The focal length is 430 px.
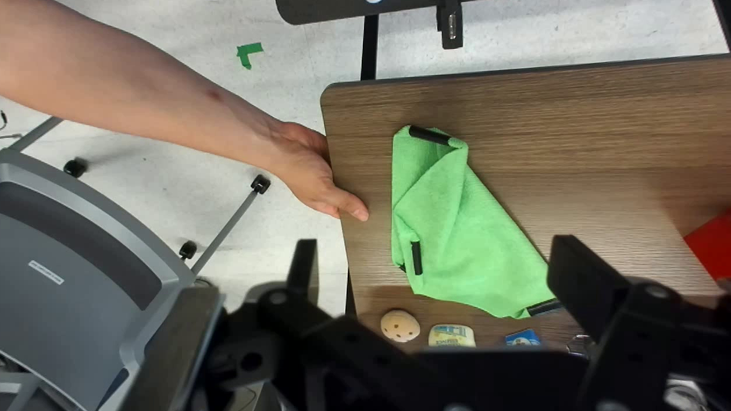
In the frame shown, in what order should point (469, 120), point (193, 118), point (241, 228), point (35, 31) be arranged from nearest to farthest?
1. point (35, 31)
2. point (193, 118)
3. point (469, 120)
4. point (241, 228)

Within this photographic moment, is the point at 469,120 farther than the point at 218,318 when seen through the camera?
Yes

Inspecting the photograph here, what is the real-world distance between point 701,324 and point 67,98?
1.343ft

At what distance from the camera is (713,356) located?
112 mm

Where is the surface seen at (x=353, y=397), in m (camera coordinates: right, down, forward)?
(-0.002, 0.038, 0.084)

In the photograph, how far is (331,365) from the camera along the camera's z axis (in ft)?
0.285

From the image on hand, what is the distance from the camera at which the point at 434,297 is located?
1.925ft

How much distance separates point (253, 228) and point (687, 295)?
1375mm

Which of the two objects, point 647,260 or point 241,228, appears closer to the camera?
point 647,260

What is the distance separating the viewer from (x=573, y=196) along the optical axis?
487 millimetres

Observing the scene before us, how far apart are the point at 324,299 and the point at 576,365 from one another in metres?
1.753

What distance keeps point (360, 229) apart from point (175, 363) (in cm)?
47.5

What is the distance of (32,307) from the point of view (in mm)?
869

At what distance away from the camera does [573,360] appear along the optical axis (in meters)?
0.094

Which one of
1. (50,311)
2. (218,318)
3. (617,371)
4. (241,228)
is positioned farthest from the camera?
(241,228)

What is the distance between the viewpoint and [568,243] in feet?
0.489

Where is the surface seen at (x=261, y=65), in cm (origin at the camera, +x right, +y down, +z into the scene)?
(-30.3, -40.9, 124.5)

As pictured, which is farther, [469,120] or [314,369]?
[469,120]

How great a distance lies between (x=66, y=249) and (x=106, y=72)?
0.765 m

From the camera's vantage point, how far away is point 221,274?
1815mm

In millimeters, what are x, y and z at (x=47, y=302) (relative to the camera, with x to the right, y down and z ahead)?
(-658, 200, 882)

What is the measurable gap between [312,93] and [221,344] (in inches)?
48.16

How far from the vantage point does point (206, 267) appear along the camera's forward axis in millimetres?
1807
